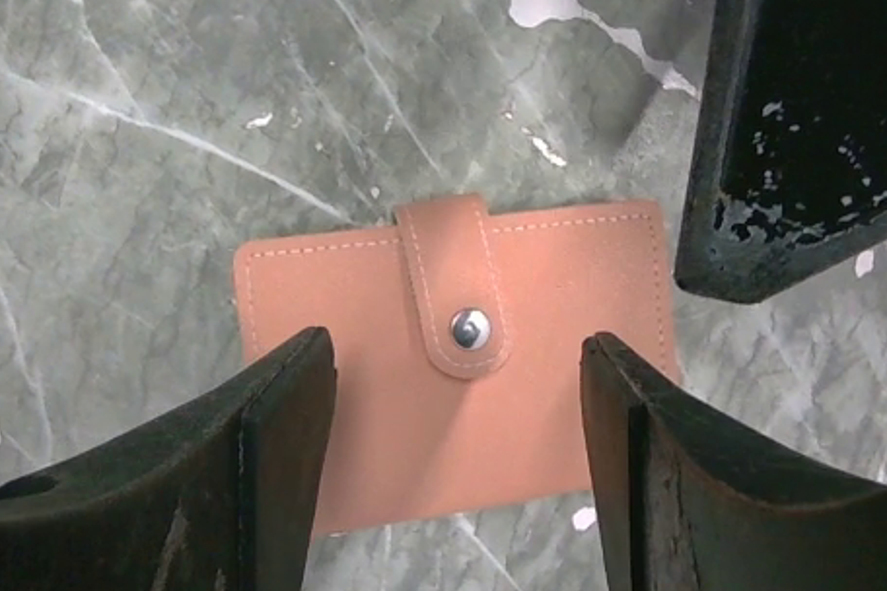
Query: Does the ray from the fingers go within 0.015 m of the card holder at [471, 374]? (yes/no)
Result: no
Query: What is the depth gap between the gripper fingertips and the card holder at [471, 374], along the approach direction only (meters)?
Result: 0.010 m
